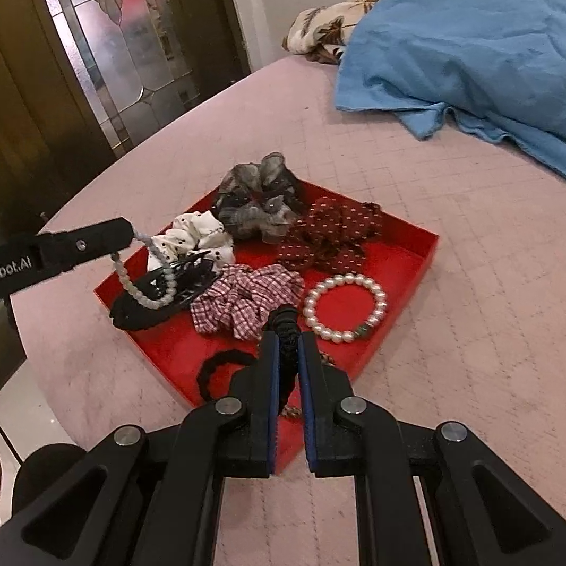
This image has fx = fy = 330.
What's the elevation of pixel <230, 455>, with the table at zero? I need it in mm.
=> around 170 mm
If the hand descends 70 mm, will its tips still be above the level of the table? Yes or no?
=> yes
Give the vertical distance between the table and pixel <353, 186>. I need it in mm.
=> around 0 mm
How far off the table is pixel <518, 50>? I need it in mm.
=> around 148 mm
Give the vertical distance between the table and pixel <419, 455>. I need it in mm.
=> around 163 mm
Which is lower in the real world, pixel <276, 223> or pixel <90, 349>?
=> pixel <90, 349>
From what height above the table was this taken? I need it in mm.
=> around 248 mm
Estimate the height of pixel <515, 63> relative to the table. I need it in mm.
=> around 129 mm
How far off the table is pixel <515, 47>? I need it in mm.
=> around 151 mm
